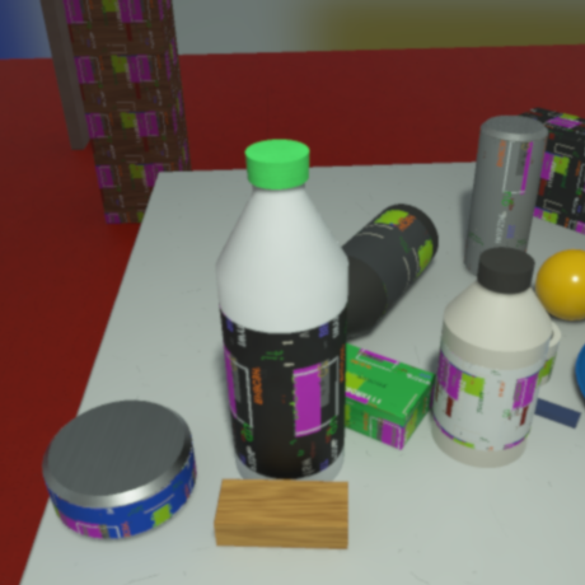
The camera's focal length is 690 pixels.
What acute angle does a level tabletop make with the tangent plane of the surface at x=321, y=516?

0°.

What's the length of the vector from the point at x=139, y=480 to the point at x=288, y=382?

10 cm.

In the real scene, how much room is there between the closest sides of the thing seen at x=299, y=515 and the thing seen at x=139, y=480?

2 cm.

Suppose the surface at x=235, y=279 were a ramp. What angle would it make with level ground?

62°.

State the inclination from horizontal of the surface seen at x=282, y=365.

90°.

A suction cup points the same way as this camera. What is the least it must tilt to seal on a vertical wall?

32°.

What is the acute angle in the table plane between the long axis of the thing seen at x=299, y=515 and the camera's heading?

85°.

